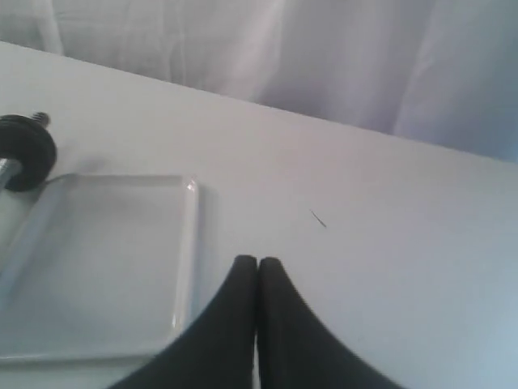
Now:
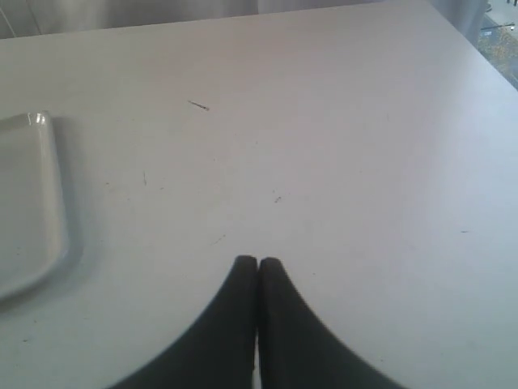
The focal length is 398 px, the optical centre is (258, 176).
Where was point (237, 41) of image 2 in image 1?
[369, 163]
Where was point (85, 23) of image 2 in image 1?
[242, 88]
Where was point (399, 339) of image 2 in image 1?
out of view
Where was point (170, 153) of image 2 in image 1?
[285, 265]
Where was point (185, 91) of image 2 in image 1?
[311, 202]
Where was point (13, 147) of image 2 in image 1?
[165, 203]
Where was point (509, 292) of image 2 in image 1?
out of view
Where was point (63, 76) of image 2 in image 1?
[215, 144]
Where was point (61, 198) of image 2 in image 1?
[192, 273]
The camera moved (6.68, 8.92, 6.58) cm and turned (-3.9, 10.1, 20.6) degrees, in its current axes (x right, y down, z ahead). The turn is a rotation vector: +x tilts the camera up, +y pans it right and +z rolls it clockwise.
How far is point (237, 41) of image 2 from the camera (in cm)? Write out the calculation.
In image 1: (369, 163)
Lens distortion: small
Without the rotation = (369, 163) rotated by (3.9, -10.1, -20.6) degrees = (282, 112)
Parallax in y = 112 − 41 = 71 px
Pixels from centre = 112 − 176 = -64 px
Depth = (focal length × move down − pixels from centre × move ahead) / parallax = (398 × 8.92 − (-64) × 6.58) / 71 = (3550.16 − (-421.12)) / 71 = 3971.28 / 71 = 55.9 cm
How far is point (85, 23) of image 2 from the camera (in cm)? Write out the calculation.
In image 1: (242, 88)
Lens distortion: small
Without the rotation = (242, 88) rotated by (3.9, -10.1, -20.6) degrees = (134, 81)
Parallax in y = 81 − 23 = 58 px
Pixels from centre = 81 − 176 = -95 px
Depth = (focal length × move down − pixels from centre × move ahead) / parallax = (398 × 8.92 − (-95) × 6.58) / 58 = (3550.16 − (-625.1)) / 58 = 4175.26 / 58 = 72.0 cm
